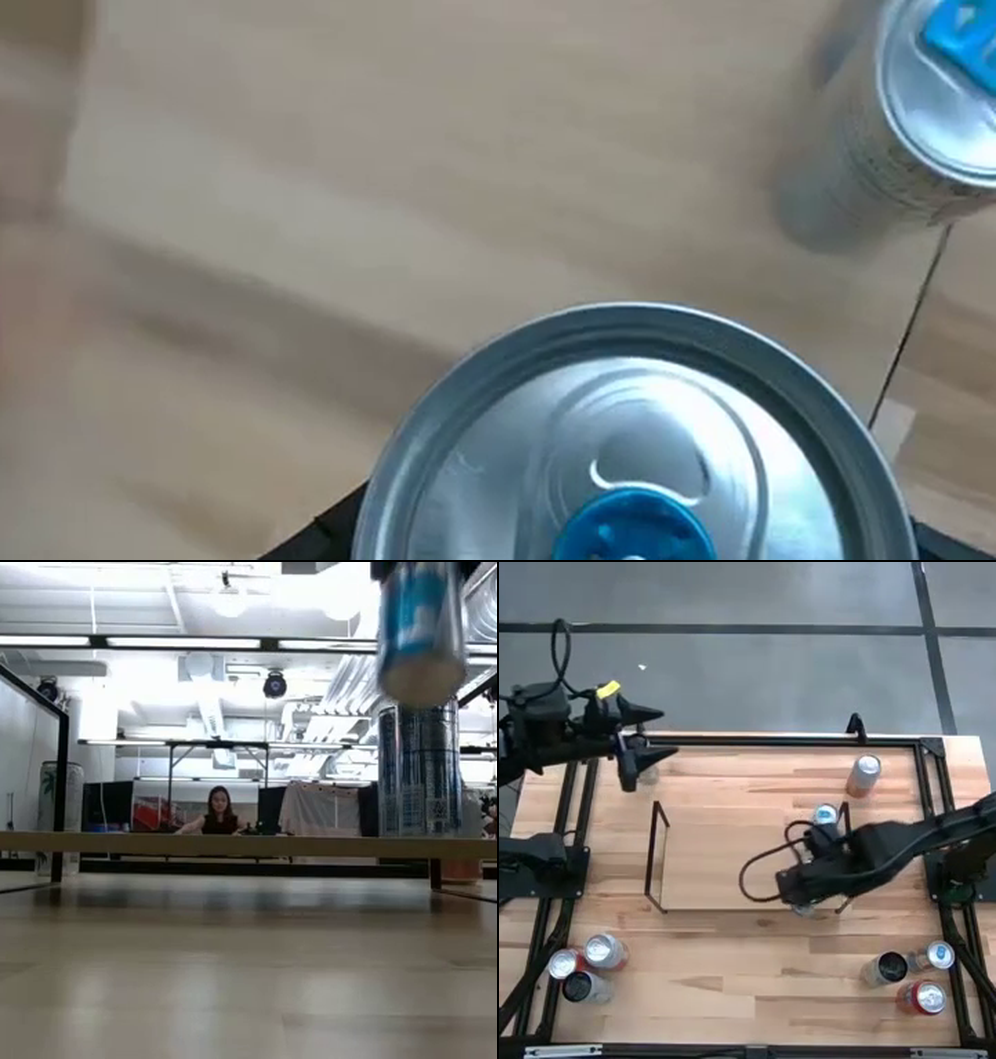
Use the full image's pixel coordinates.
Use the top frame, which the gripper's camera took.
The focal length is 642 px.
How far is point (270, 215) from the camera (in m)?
0.304
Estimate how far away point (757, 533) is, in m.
0.068
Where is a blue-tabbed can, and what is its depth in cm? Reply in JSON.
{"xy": [633, 533], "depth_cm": 6.6}
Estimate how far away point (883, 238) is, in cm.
25.1
